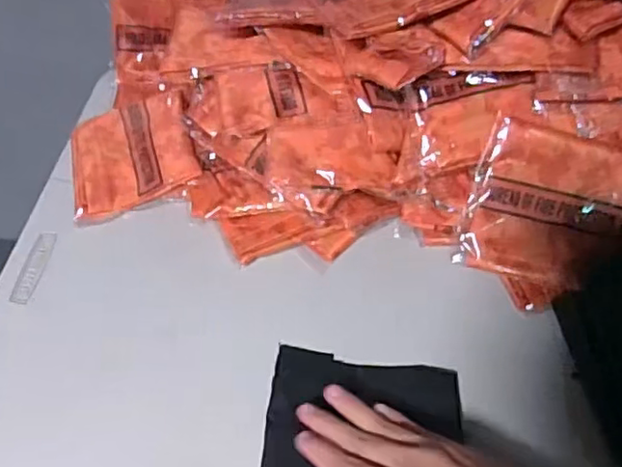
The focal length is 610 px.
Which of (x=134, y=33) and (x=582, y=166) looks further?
(x=134, y=33)

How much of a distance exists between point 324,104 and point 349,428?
0.274 m

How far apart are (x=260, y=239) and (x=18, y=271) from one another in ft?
0.696

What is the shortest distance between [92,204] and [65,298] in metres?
0.096

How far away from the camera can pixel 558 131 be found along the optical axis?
1.644 feet

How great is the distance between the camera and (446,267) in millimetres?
537

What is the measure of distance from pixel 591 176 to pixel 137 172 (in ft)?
1.296

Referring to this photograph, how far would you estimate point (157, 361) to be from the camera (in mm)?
520

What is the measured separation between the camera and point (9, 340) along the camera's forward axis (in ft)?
1.538

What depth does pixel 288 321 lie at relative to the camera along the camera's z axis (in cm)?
54.6

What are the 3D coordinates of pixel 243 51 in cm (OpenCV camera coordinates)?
(-6.2, -16.6, 55.3)

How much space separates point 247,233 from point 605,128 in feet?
1.018

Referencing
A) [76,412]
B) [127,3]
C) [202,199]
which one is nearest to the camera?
[76,412]

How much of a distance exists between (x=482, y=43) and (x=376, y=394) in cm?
27.5

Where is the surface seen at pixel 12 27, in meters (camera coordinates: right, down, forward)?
(-0.451, -0.311, 0.891)

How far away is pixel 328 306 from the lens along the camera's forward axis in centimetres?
54.8

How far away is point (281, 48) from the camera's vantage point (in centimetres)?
53.9

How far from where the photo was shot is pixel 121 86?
0.664m

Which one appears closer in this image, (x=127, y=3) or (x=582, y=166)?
(x=582, y=166)

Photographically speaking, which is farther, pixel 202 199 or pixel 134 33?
pixel 134 33

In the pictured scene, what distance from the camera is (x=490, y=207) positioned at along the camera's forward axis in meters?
0.507

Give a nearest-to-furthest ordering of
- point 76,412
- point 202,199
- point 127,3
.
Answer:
point 76,412, point 202,199, point 127,3

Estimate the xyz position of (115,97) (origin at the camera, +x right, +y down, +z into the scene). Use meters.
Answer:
(-0.215, -0.149, 0.656)
